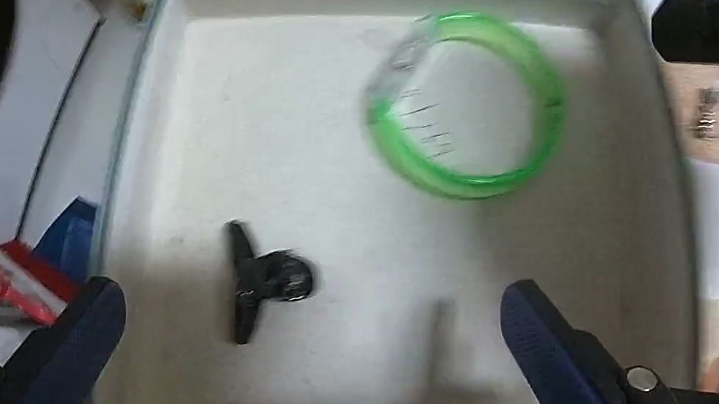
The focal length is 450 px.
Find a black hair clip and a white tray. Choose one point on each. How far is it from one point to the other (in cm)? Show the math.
Black hair clip: pixel (264, 279), depth ≈ 14.9 cm
White tray: pixel (663, 121), depth ≈ 13.1 cm
Gap across the image ≈ 15.9 cm
Depth gap = 14.9 − 13.1 = 1.8 cm
Total distance = √(gap across the image² + depth gap²) = √(15.9² + 1.8²) = 16.0 cm
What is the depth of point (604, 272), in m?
0.14
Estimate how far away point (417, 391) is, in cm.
13.8
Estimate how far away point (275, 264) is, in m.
0.15
